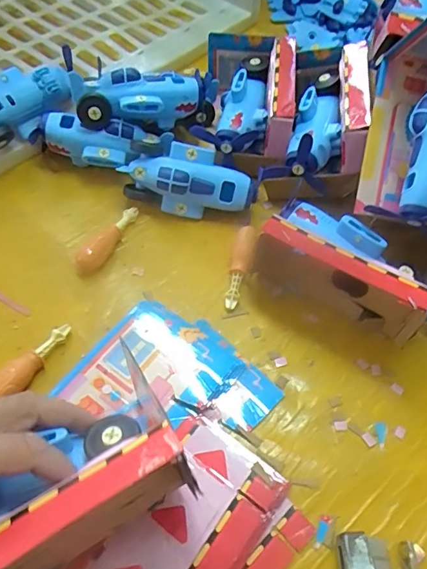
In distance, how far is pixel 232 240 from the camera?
19.49 inches

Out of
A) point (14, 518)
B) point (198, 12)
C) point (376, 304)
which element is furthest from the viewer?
point (198, 12)

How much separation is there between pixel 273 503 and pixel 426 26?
1.315ft

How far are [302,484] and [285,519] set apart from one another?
3.1 cm

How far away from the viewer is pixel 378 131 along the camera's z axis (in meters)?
0.438

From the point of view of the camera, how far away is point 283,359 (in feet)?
1.435

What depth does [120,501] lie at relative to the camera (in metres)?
0.305

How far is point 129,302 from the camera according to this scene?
1.534 feet

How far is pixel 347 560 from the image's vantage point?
0.330 m

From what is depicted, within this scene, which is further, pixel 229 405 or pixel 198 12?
pixel 198 12

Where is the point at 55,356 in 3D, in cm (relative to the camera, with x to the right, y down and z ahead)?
(-14.8, 6.8, 43.2)

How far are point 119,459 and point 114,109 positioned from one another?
15.04 inches

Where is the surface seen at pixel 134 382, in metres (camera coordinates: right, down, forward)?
(-0.069, 0.086, 0.403)

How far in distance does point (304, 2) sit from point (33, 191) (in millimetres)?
551

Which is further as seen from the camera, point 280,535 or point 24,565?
point 280,535

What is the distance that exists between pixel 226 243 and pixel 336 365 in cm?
16.9

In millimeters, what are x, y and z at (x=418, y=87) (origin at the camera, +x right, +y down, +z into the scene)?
(198, -191, 446)

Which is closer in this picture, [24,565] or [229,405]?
[24,565]

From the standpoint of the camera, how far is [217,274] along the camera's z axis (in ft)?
1.571

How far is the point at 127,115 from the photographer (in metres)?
0.510

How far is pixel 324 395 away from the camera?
419 millimetres

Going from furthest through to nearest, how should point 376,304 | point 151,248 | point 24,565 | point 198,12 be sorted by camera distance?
point 198,12 → point 151,248 → point 376,304 → point 24,565

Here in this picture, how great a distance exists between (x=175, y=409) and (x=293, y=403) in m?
0.106
